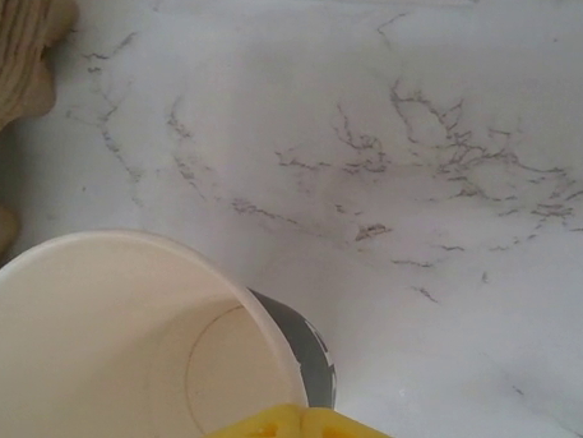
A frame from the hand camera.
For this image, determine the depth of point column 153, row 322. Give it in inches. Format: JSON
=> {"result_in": 6.3}
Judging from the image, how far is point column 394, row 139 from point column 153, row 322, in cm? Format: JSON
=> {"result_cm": 12.2}
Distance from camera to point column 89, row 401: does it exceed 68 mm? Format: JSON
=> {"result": true}
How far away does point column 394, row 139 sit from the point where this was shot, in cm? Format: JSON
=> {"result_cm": 21.2}
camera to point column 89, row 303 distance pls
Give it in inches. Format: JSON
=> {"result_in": 5.2}
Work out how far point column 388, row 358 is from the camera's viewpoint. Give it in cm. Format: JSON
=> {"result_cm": 20.6}
